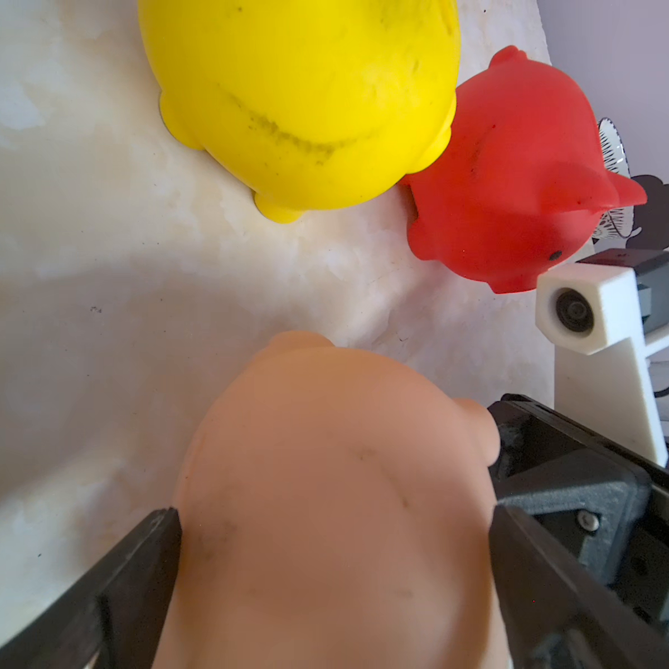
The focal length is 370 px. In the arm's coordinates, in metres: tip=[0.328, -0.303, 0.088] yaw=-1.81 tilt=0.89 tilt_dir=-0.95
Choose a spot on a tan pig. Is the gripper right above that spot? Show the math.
Tan pig: at (330, 463)
Going straight down, the gripper lands at: (330, 532)
Gap right in the picture ≈ -0.005 m
Gap up in the picture ≈ 0.017 m
Picture right, in the arm's axes = (cos(yaw), sin(yaw)) = (cos(-1.81), sin(-1.81)) = (-0.237, -0.972)
Picture up, in the arm's axes = (-sin(yaw), cos(yaw)) = (0.972, -0.237)
Move = gap right × picture right + gap up × picture up = -0.005 × (-0.237, -0.972) + 0.017 × (0.972, -0.237) = (0.018, 0.001) m
Goal = tip + move = (0.328, -0.303) + (0.018, 0.001) = (0.346, -0.302) m
Length of the move = √(0.018² + 0.001²) = 0.018 m
Lined up (within 0.02 m)? 0.018 < 0.02, so yes
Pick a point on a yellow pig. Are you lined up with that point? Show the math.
Yellow pig: at (301, 97)
Going straight down, the gripper lands at: (330, 532)
Gap right in the picture ≈ -0.009 m
Gap up in the picture ≈ 0.111 m
Picture right, in the arm's axes = (cos(yaw), sin(yaw)) = (cos(-1.81), sin(-1.81)) = (-0.237, -0.972)
Picture up, in the arm's axes = (-sin(yaw), cos(yaw)) = (0.972, -0.237)
Move = gap right × picture right + gap up × picture up = -0.009 × (-0.237, -0.972) + 0.111 × (0.972, -0.237) = (0.110, -0.018) m
Goal = tip + move = (0.328, -0.303) + (0.110, -0.018) = (0.438, -0.321) m
Length of the move = √(0.110² + (-0.018)²) = 0.111 m
Lined up (within 0.02 m)? 0.111 ≥ 0.02, so no
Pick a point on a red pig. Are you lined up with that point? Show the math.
Red pig: at (504, 173)
Going straight down, the gripper lands at: (330, 532)
Gap right in the picture ≈ 0.113 m
Gap up in the picture ≈ 0.132 m
Picture right, in the arm's axes = (cos(yaw), sin(yaw)) = (cos(-1.81), sin(-1.81)) = (-0.237, -0.972)
Picture up, in the arm's axes = (-sin(yaw), cos(yaw)) = (0.972, -0.237)
Move = gap right × picture right + gap up × picture up = 0.113 × (-0.237, -0.972) + 0.132 × (0.972, -0.237) = (0.102, -0.141) m
Goal = tip + move = (0.328, -0.303) + (0.102, -0.141) = (0.430, -0.444) m
Length of the move = √(0.102² + (-0.141)²) = 0.174 m
Lined up (within 0.02 m)? 0.174 ≥ 0.02, so no
